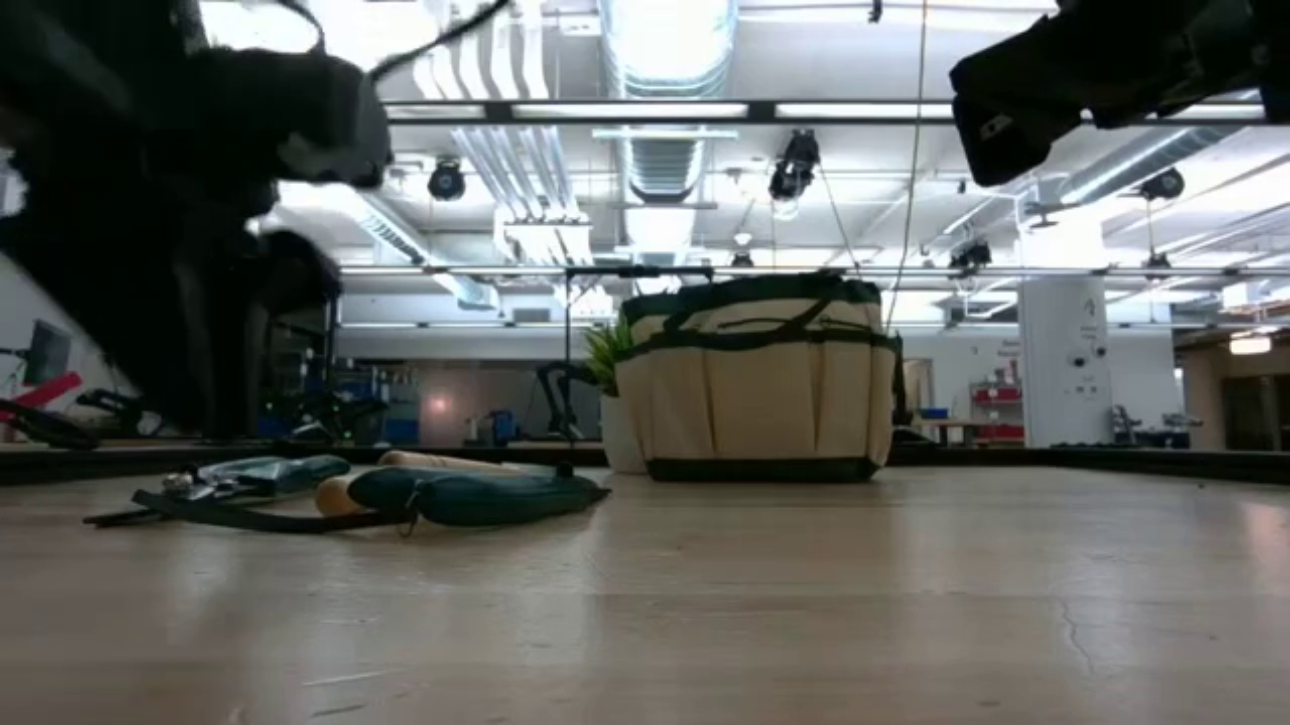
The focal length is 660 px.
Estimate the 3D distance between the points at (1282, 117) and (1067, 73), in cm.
16.8
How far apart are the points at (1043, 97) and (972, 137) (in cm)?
8.5
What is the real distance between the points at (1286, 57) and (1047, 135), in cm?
11.5
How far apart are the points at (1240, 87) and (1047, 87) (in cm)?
12.8
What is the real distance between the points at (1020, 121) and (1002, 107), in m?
0.02
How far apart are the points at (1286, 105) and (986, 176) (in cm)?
14.7
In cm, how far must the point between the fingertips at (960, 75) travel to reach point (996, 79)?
1.5
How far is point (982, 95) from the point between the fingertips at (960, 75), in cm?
1.6
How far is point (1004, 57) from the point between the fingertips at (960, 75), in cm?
1.9
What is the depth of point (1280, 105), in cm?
35.4
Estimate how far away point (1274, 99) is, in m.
0.35
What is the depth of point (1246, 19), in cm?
25.3
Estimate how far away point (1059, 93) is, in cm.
29.9
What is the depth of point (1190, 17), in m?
0.29
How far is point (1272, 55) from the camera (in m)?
0.32
